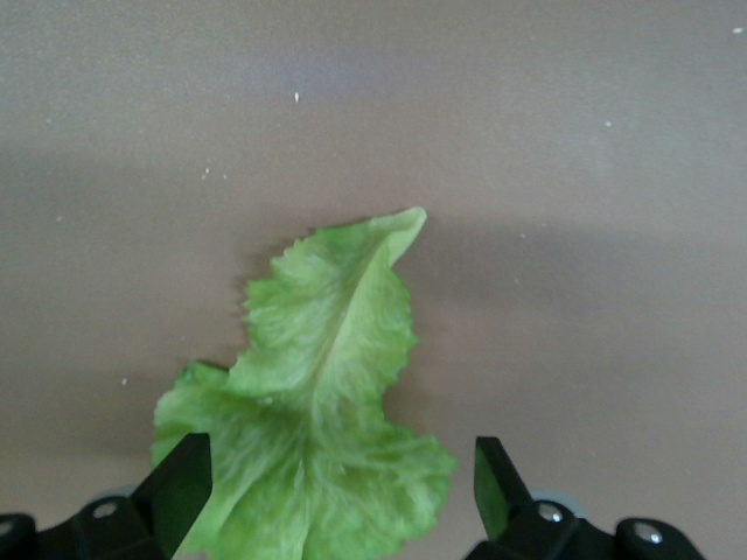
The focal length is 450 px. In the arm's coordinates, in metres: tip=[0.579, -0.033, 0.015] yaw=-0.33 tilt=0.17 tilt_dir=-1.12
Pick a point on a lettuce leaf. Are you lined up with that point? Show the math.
Lettuce leaf: at (320, 481)
Spot straight below the gripper: (347, 446)
Error right in the image ≈ -0.011 m
Error up in the image ≈ -0.017 m
Image right, in the arm's axes = (cos(yaw), sin(yaw)) = (cos(-0.33), sin(-0.33)) = (0.946, -0.324)
Image up, in the arm's axes = (-sin(yaw), cos(yaw)) = (0.324, 0.946)
Move = error right × image right + error up × image up = -0.011 × (0.946, -0.324) + (-0.017) × (0.324, 0.946) = (-0.016, -0.013) m
Goal = tip + move = (0.579, -0.033) + (-0.016, -0.013) = (0.563, -0.046) m
Distance to move = √((-0.016)² + (-0.013)²) = 0.021 m
Lined up (within 0.02 m)? 0.021 ≥ 0.02, so no
